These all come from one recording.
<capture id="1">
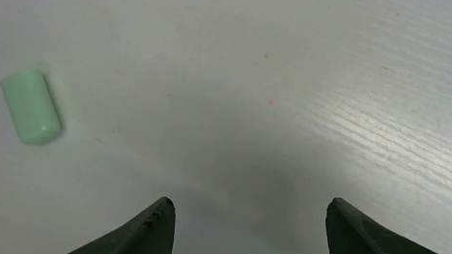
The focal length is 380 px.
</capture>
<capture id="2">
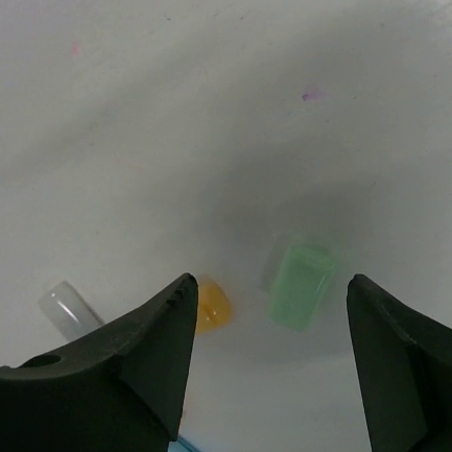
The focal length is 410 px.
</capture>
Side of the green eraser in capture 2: right.
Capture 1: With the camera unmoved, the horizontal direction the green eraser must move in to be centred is right.
